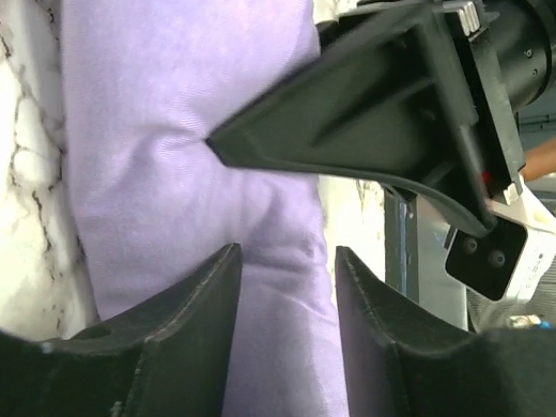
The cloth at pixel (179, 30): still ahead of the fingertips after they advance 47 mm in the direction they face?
no
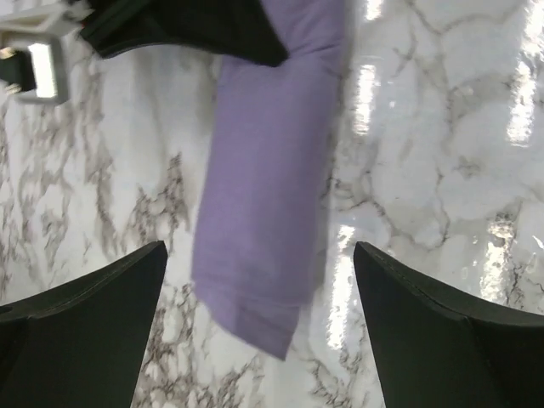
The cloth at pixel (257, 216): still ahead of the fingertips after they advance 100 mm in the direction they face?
no
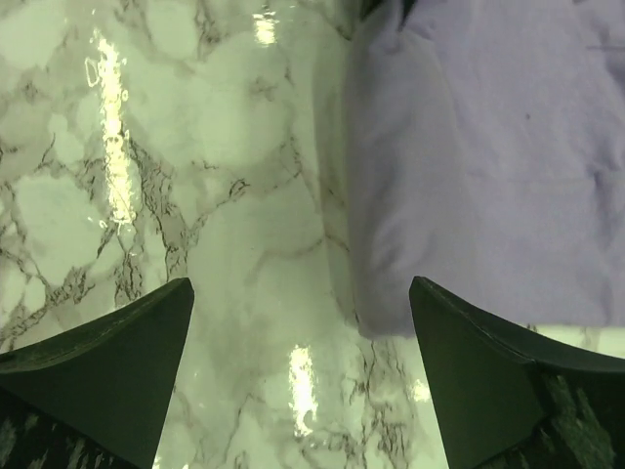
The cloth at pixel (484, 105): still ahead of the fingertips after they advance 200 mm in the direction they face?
no
